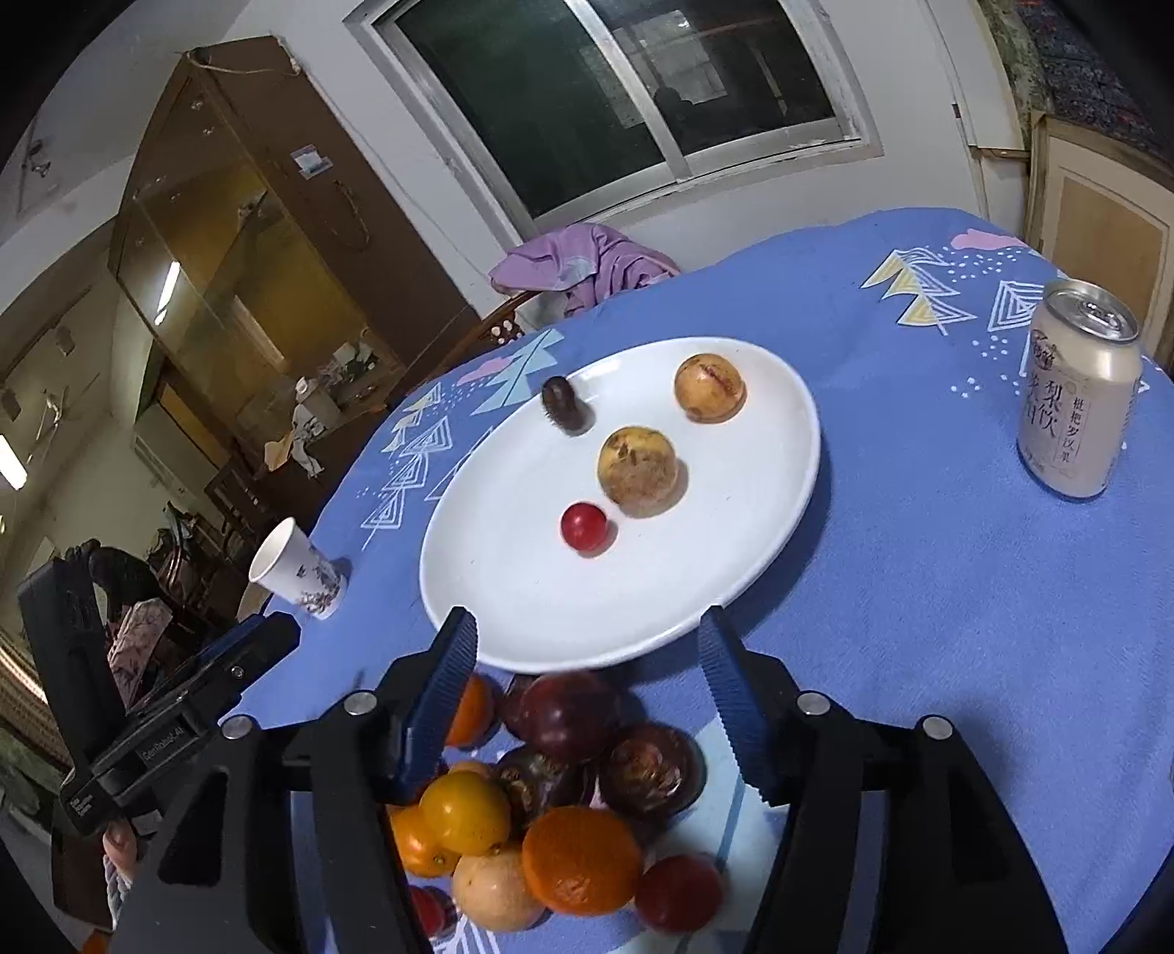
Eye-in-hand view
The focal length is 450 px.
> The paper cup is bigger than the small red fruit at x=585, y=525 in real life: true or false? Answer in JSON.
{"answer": "true"}
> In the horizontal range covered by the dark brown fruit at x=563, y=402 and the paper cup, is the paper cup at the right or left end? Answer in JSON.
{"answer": "left"}
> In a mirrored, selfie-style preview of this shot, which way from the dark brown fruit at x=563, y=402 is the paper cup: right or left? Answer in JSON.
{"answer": "right"}
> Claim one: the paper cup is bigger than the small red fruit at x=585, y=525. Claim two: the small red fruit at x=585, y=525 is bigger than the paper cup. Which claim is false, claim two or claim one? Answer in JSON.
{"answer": "claim two"}
